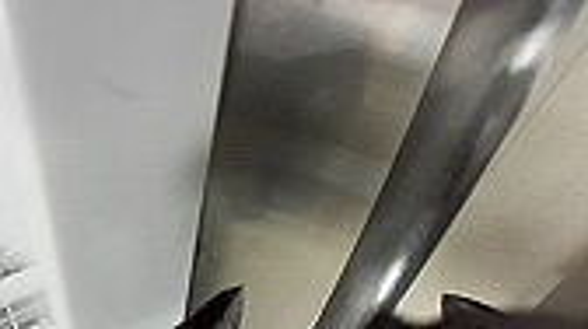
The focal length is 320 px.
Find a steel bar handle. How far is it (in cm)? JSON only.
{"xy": [439, 159], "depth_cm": 13.9}
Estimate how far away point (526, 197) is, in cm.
72.7
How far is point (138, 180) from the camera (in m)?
0.095
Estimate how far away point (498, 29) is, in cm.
11.4
